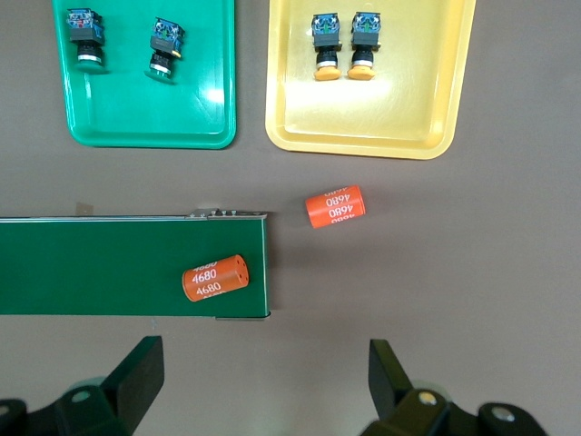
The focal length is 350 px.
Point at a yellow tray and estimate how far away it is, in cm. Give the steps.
Location: (400, 113)
Edges: (268, 72), (462, 80)
Size in the image = sqrt((462 - 268)^2 + (80 - 72)^2) = 194 px
Actual size: about 27.0 cm
Distance = focal length * actual size / size in the image = 350 * 27.0 / 194 = 48.7 cm
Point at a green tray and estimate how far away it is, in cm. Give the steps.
Location: (120, 108)
Edges: (62, 74), (234, 74)
Size in the image = 234 - 62 = 172 px
Actual size: about 25.2 cm
Distance = focal length * actual size / size in the image = 350 * 25.2 / 172 = 51.3 cm
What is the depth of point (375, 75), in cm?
50.4
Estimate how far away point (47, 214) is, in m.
0.58
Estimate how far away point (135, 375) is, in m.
0.12
